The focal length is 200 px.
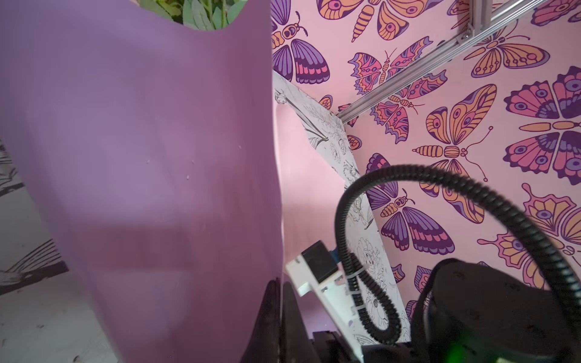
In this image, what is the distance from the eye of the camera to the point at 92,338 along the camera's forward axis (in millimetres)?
136

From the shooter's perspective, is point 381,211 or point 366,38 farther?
point 381,211

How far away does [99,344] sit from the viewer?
0.138 m

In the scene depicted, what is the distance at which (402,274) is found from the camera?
60.5 centimetres

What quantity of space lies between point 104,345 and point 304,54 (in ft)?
1.870

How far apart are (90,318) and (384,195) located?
707mm

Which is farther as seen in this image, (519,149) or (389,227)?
(389,227)

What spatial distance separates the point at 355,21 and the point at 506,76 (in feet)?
1.331

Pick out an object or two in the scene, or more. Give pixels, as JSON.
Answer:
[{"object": "lilac sheet", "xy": [141, 157]}]

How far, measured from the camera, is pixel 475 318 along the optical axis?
0.392ft

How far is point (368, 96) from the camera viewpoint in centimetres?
70.5

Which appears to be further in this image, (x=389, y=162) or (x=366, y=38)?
(x=389, y=162)

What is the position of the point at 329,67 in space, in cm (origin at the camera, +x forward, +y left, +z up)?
(56.3, -14.1, 28.4)

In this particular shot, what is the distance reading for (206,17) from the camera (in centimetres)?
25.7

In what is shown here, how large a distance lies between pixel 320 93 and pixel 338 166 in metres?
0.239

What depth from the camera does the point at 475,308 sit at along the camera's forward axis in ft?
0.406

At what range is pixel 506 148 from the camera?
0.492 metres

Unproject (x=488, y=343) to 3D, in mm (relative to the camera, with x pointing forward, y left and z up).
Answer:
(109, -112, -83)
